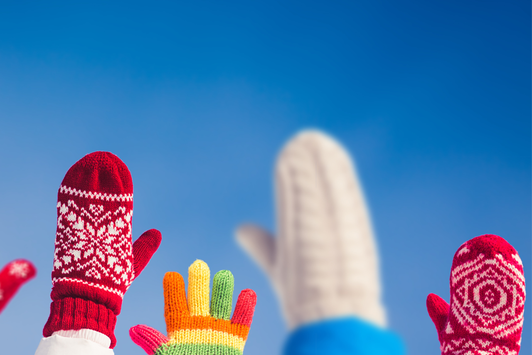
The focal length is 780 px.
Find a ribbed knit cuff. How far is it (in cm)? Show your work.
Pixel: (80, 318)
Edge pixels: (50, 313), (116, 322)
Size in the image = √((116 - 50)² + (322 - 313)²) = 67 px
True size ≈ 9.5 cm
Distance from the camera = focal length × true size / size in the image = 780 × 9.5 / 67 = 110.6 cm
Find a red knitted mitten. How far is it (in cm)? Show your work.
Pixel: (95, 246)
Edge pixels: (85, 327), (104, 151)
Size in the image = √((104 - 85)² + (327 - 151)²) = 177 px
True size ≈ 27.4 cm
Distance from the camera = focal length × true size / size in the image = 780 × 27.4 / 177 = 120.7 cm
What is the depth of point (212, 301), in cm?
132.4
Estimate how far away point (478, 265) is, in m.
1.268
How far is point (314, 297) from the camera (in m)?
0.622
